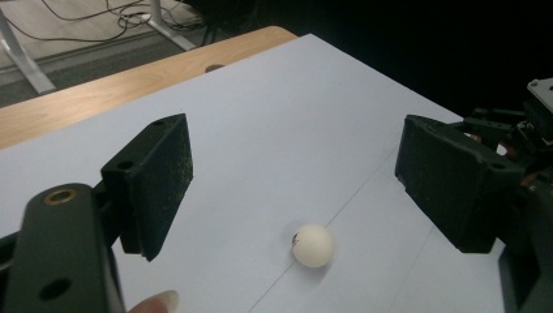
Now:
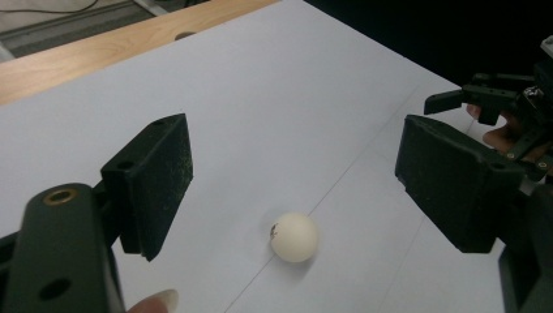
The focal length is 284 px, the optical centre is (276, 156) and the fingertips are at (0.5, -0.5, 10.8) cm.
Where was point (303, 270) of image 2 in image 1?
[320, 275]
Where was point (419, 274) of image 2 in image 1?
[425, 283]
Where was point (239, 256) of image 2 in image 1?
[264, 260]
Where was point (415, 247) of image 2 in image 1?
[422, 258]
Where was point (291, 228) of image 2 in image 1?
[310, 237]
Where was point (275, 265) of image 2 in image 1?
[296, 270]
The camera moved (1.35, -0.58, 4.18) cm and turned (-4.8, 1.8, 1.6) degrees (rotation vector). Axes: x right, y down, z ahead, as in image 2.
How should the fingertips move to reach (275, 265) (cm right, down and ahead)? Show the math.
In image 1: (296, 270)
Lens distortion: small
With the camera's turn undone = (296, 270) rotated by (4.8, -1.8, -1.6) degrees = (289, 243)
Parallax in y = 243 - 265 = -22 px
Pixels from centre = 243 - 156 = 87 px
Depth = (focal length * move down - pixels from centre * move ahead) / parallax = (284 * (-0.58) - 87 * 4.18) / (-22) = (-164.72 - 363.66) / (-22) = -528.38 / (-22) = 24.0 cm
Right of the camera = (x - centre x) * depth / focal length = (275 - 276) * 24.0 / 284 = -0.1 cm
Down from the camera = (y - centre y) * depth / focal length = (265 - 156) * 24.0 / 284 = 9.2 cm
Offset = (right, down, depth) - fingertips = (-0.1, 9.2, 24.0) - (0.5, -0.5, 10.8) = (-0.6, 9.7, 13.2) cm
Between the fingers? no
